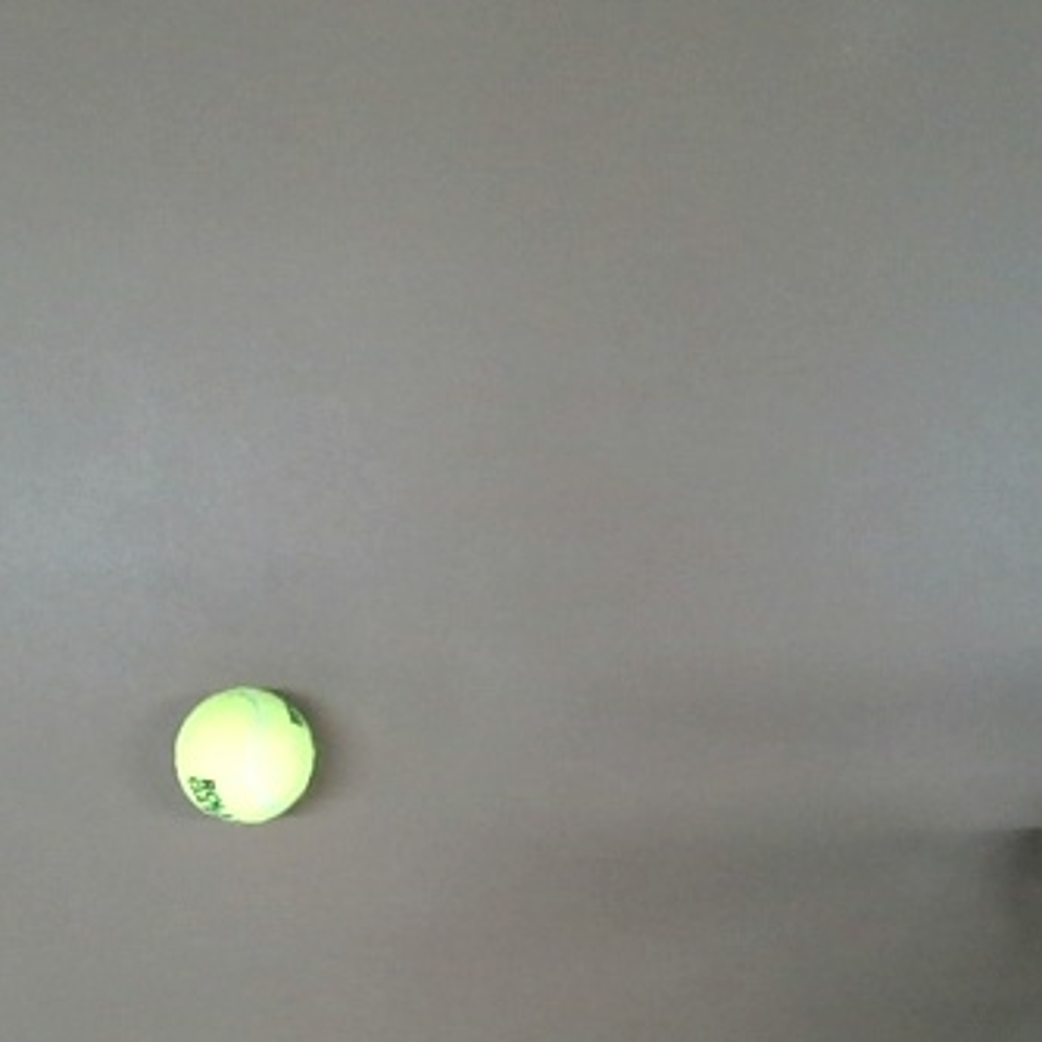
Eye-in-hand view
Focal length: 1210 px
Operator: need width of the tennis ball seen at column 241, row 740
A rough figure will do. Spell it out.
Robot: seven centimetres
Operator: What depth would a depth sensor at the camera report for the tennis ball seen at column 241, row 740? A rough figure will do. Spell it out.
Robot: fifty-eight centimetres
